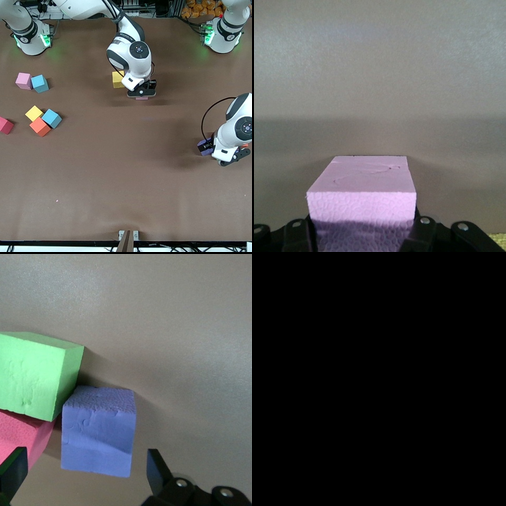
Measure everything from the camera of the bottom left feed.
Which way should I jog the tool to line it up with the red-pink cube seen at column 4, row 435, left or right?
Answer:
left
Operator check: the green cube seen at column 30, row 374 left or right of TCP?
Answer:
left
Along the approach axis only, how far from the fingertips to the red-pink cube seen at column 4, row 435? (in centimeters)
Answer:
1
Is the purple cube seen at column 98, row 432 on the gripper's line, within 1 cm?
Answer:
No
